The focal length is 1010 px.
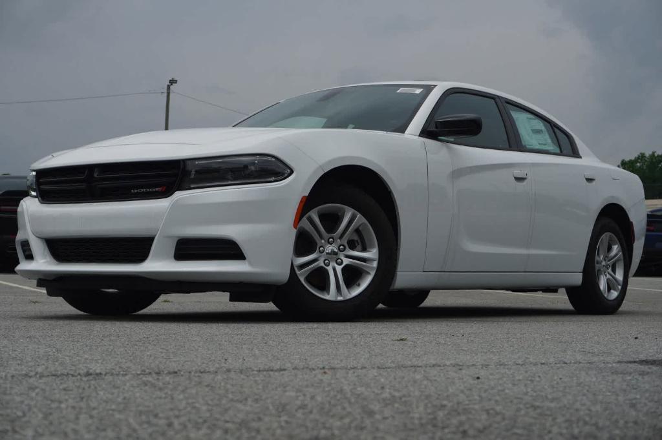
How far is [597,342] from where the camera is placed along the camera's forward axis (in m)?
5.01

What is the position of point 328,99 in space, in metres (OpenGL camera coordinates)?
(-0.02, 0.85, -7.07)

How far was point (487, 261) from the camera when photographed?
22.2 ft

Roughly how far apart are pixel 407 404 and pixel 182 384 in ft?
2.49

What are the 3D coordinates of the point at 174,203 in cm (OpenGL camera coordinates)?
(-84, 9, -542)

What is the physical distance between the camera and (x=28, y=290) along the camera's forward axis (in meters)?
10.1

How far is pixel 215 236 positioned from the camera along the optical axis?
540cm

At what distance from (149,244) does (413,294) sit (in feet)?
11.2

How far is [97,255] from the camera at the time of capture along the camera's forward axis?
18.7 feet

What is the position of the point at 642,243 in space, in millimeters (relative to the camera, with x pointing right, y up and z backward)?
(2630, -202, -8516)

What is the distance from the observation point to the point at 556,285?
745 cm

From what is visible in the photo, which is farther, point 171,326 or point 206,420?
point 171,326

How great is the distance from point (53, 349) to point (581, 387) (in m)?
2.16

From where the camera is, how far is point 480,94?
728 centimetres

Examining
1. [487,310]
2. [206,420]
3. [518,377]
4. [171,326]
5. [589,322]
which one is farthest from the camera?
[487,310]

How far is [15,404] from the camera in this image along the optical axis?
2.88m

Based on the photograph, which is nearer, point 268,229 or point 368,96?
point 268,229

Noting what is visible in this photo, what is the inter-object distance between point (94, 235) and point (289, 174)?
3.81 feet

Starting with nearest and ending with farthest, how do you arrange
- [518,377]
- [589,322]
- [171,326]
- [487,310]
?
[518,377], [171,326], [589,322], [487,310]

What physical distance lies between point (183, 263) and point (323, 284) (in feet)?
2.86

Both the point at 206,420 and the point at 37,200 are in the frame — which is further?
the point at 37,200

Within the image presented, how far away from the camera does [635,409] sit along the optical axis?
298cm

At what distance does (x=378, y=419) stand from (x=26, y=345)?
2.13m
